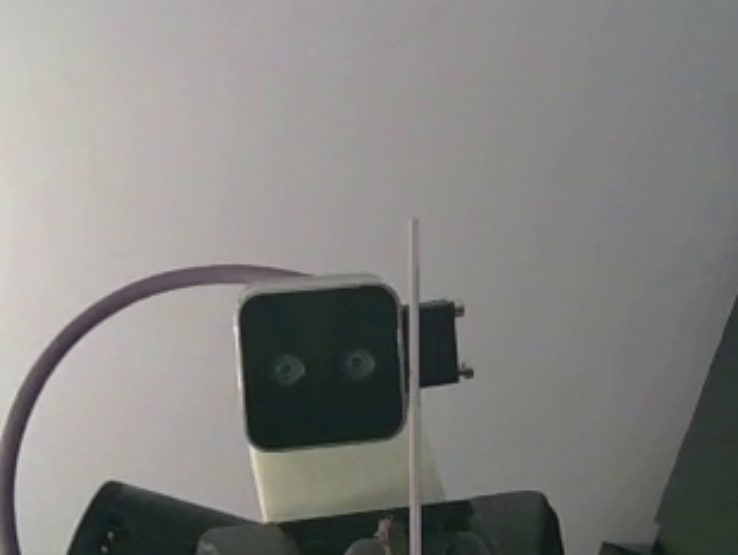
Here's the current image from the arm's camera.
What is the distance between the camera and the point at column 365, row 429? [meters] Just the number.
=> 0.237
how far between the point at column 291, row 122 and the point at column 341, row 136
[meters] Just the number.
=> 0.039
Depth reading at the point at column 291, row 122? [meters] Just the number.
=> 0.699
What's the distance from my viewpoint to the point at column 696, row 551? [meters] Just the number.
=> 0.585
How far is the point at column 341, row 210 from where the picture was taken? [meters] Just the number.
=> 0.705
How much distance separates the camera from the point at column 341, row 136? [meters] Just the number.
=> 0.702
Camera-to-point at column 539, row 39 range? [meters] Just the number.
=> 0.704
